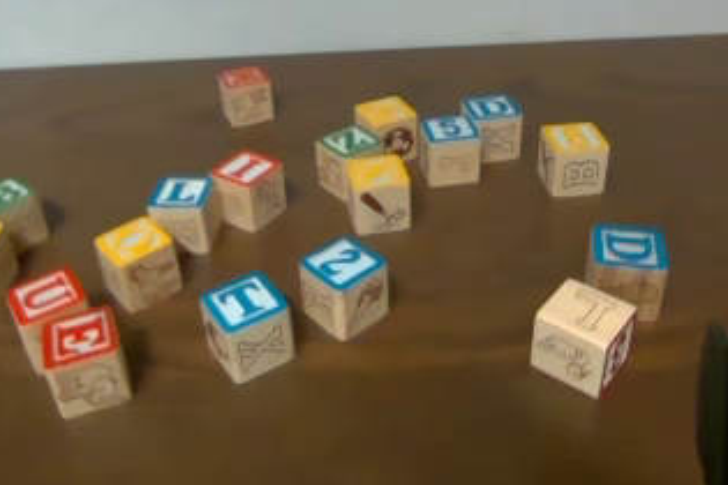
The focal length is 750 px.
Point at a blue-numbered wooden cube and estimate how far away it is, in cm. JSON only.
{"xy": [343, 285], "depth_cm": 32.6}
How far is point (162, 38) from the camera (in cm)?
62.4
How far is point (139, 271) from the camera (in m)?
0.357
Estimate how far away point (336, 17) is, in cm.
60.9
